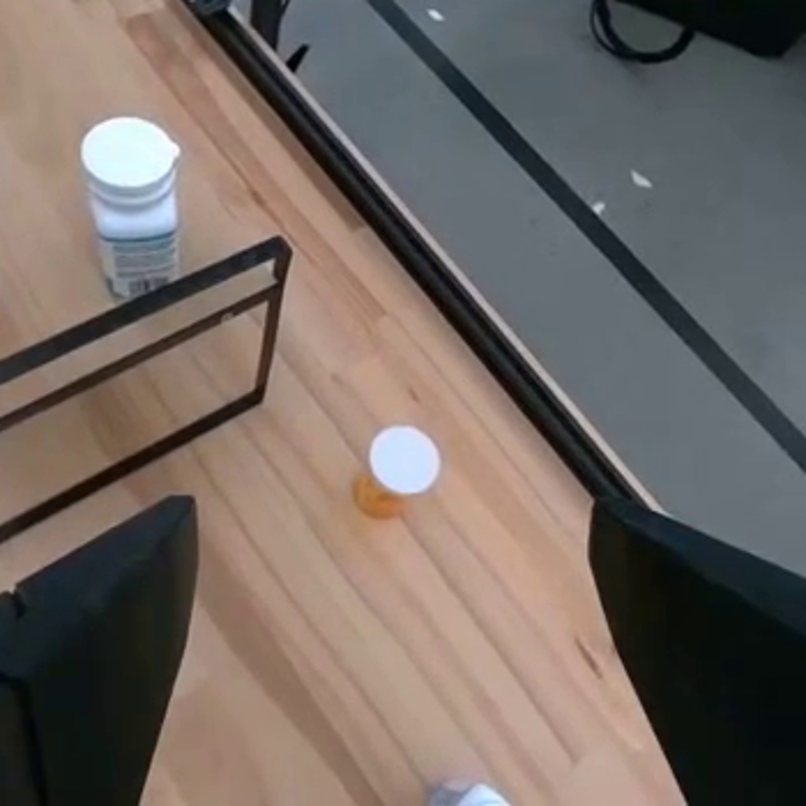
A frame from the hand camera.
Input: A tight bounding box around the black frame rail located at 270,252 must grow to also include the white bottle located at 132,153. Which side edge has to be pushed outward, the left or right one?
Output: Left
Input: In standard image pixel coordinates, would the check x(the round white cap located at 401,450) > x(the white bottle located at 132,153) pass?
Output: Yes
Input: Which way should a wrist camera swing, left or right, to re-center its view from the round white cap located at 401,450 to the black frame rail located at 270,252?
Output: Left
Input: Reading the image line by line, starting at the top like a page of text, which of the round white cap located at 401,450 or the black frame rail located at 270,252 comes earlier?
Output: The black frame rail
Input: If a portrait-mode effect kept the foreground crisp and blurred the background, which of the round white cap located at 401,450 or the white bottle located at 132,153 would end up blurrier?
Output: The round white cap
